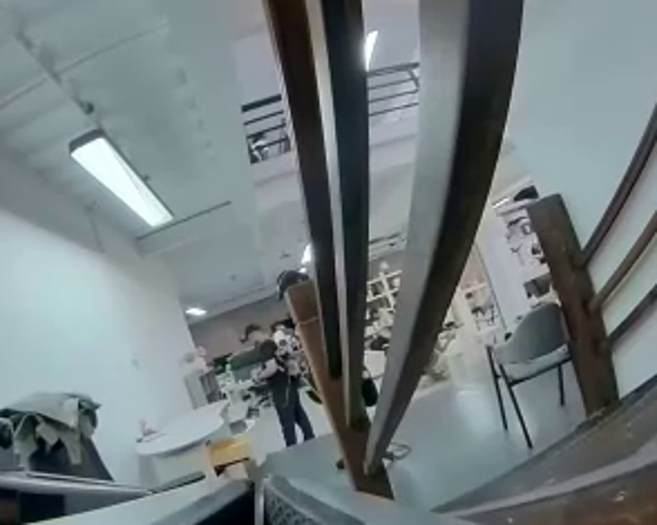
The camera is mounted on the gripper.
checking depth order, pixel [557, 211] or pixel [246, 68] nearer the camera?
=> pixel [557, 211]
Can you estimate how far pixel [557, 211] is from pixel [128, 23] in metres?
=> approx. 2.37 m
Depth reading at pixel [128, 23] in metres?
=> approx. 1.26 m
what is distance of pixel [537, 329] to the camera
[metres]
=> approx. 1.84 m
